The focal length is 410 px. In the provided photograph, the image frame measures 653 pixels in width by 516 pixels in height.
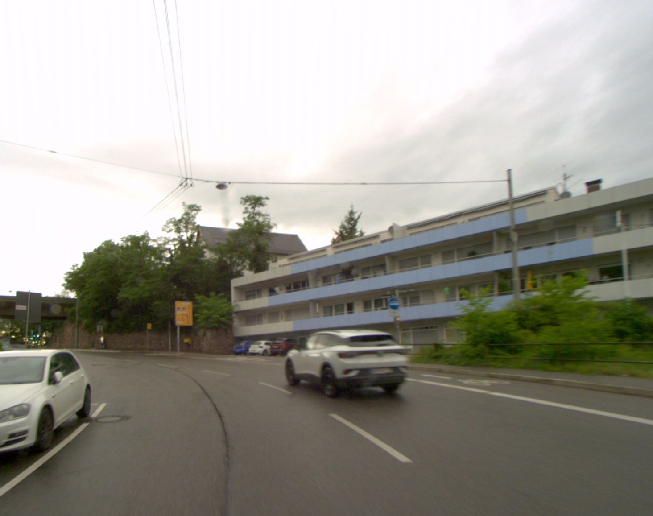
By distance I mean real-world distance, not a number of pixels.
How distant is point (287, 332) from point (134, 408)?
107 ft

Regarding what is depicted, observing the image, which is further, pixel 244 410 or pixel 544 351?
pixel 544 351

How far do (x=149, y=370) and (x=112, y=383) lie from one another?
454 centimetres

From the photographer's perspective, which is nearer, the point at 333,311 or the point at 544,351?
the point at 544,351

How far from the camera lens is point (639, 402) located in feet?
29.3

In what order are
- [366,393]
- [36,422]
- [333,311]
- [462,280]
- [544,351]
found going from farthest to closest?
[333,311] > [462,280] > [544,351] > [366,393] > [36,422]

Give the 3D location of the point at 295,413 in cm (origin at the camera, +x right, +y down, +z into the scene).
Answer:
(-67, 323, 814)

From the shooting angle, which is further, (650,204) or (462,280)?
(462,280)

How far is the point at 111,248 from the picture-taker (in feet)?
162

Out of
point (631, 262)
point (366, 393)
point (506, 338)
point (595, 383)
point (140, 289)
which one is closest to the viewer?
point (366, 393)

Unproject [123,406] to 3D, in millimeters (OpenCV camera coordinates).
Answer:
(-5108, 3630, 9032)

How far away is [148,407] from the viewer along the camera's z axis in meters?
8.92

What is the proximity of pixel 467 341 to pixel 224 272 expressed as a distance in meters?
36.1

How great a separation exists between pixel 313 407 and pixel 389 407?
1599 millimetres

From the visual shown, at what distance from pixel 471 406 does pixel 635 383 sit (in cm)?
441

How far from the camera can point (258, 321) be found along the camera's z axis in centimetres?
4392

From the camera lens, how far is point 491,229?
31.0m

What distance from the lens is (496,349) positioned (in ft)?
55.1

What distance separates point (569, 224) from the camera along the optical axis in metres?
30.0

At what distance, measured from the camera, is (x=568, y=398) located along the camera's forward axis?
9502mm

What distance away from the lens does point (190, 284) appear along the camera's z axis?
4315 centimetres

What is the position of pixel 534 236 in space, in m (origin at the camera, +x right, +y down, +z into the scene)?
(13.28, -1.06, 31.02)

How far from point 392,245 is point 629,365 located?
76.1 feet
